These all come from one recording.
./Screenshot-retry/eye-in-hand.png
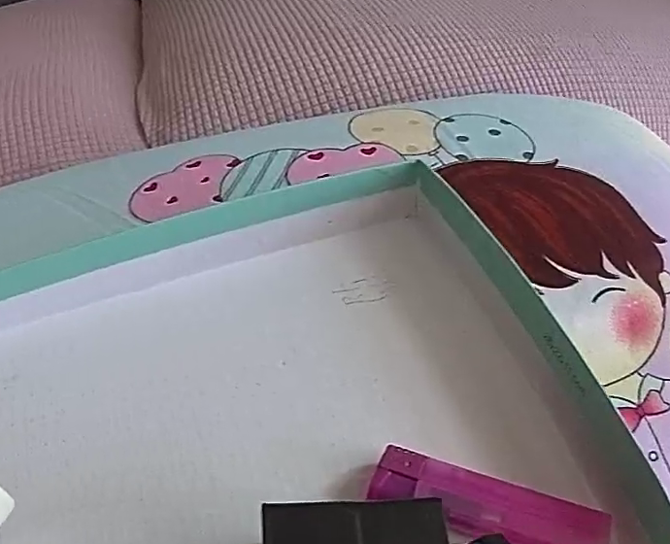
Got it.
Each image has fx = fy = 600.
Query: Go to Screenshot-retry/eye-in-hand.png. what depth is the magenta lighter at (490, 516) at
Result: Estimated at 167 millimetres.
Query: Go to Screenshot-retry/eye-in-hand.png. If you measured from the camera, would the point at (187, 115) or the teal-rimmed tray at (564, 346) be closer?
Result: That would be the teal-rimmed tray at (564, 346).
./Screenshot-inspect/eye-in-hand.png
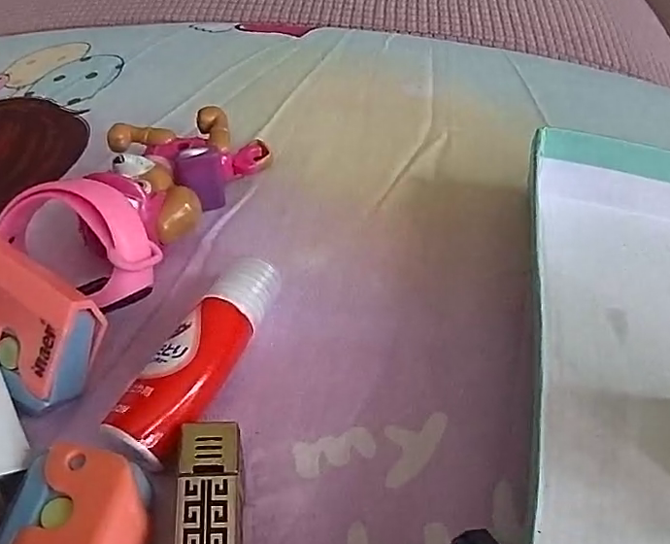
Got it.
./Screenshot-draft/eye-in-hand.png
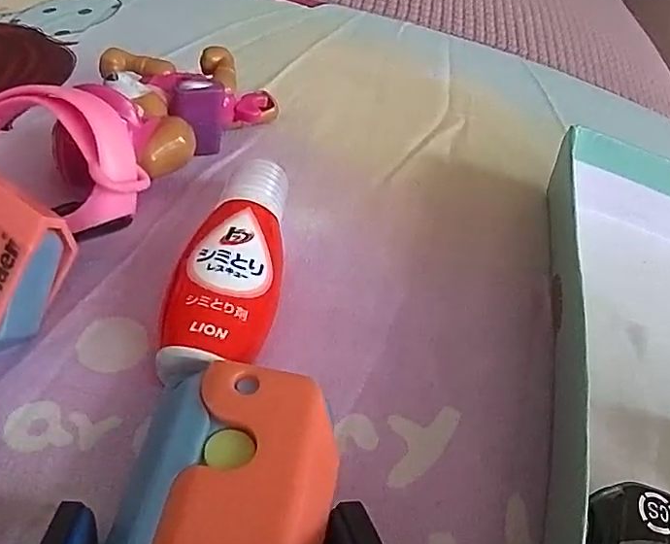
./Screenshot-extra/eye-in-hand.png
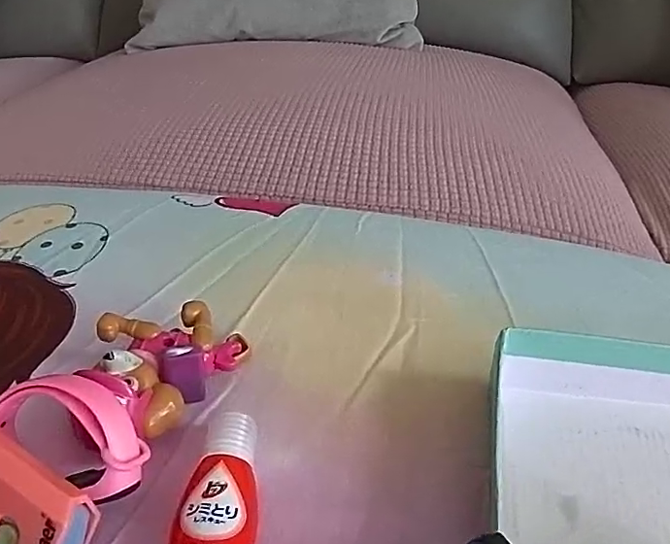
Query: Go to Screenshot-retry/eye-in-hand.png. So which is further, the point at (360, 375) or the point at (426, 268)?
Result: I think the point at (426, 268).
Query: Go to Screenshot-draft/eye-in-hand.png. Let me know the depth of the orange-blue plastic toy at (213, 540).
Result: 95 millimetres or so.
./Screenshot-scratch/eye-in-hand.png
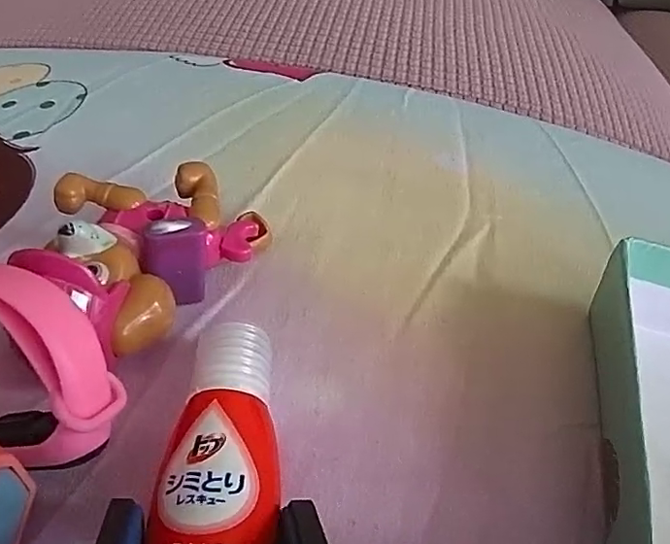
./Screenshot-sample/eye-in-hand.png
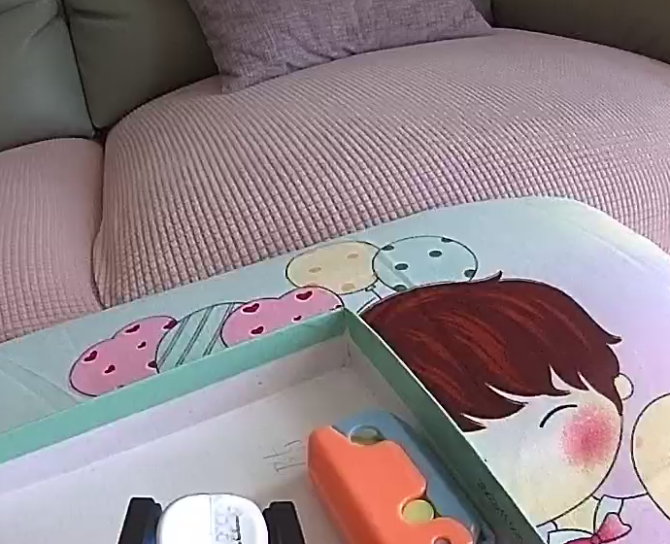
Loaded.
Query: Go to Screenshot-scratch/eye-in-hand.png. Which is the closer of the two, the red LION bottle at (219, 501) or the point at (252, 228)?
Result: the red LION bottle at (219, 501)
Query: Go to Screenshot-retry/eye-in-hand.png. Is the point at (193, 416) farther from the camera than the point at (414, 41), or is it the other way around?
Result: The point at (414, 41) is farther.
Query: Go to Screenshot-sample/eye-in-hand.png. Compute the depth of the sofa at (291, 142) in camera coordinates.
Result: Approximately 513 millimetres.
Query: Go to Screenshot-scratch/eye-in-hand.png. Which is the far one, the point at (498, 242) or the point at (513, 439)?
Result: Farther: the point at (498, 242)
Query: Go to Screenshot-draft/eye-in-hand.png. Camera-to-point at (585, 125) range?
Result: About 261 millimetres from the camera.
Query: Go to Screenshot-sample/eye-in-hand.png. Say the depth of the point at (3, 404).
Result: 272 millimetres or so.
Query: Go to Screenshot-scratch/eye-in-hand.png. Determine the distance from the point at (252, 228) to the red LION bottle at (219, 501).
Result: Estimated: 90 millimetres.
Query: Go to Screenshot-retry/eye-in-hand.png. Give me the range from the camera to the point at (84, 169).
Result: It's roughly 332 millimetres from the lens.
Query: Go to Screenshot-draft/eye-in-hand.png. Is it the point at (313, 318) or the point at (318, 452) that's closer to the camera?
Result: The point at (318, 452) is the nearer one.
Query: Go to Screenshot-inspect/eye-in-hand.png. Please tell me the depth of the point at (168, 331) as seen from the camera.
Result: Depth: 190 millimetres.
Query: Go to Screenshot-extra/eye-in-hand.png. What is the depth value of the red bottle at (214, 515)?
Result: Roughly 174 millimetres from the viewpoint.
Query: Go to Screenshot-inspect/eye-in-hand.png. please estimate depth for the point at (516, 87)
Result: It's roughly 288 millimetres from the lens.
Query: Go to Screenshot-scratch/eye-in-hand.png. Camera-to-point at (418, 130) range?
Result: 251 millimetres or so.
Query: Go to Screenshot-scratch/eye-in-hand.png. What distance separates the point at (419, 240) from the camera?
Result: Somewhere near 196 millimetres.
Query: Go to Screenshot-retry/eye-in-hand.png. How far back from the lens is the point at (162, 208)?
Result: Close to 294 millimetres.
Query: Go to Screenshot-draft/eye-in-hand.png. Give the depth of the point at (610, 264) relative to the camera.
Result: Roughly 191 millimetres from the viewpoint.
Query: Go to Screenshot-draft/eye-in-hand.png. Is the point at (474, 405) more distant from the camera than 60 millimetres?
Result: Yes.
